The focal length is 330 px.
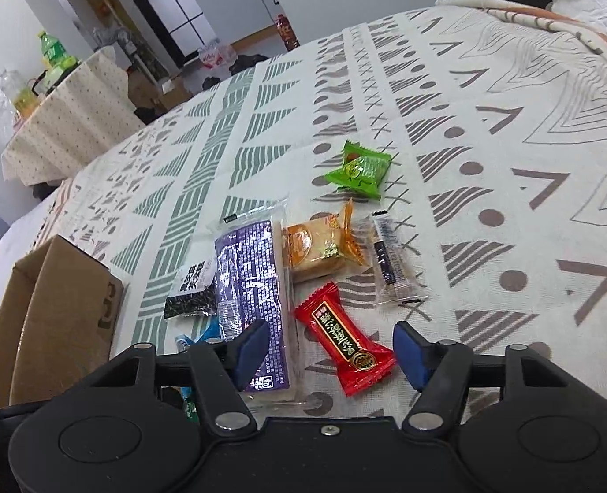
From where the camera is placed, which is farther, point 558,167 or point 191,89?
point 191,89

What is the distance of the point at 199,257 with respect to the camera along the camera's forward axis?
0.286 m

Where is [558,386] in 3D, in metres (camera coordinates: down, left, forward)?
(0.035, -0.062, 0.057)

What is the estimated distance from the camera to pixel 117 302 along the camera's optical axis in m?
0.299

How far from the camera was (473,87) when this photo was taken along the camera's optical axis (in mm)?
260

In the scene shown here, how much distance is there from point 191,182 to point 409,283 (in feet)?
1.010

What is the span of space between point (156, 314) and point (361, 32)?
50.1 centimetres

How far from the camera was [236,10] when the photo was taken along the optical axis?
2115 millimetres

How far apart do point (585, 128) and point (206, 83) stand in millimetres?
2149

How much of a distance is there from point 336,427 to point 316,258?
15.0cm

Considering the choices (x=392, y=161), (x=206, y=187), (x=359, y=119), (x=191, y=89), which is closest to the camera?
(x=392, y=161)

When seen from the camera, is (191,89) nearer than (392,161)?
No

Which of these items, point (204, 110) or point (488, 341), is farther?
point (204, 110)

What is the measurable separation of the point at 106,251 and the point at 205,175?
7.01 inches

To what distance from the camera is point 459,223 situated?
195 millimetres

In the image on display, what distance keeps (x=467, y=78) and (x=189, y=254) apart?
326mm

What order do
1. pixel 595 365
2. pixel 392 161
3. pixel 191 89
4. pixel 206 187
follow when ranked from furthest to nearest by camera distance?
pixel 191 89 > pixel 206 187 > pixel 392 161 > pixel 595 365

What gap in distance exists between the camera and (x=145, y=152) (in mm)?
570

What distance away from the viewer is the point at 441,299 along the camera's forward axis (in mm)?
172

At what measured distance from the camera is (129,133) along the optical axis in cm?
94.4

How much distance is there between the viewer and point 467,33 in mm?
311

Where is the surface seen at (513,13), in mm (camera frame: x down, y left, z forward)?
(-313, -271, 285)

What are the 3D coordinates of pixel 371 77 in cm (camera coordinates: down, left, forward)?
(-20.3, -7.9, 35.2)
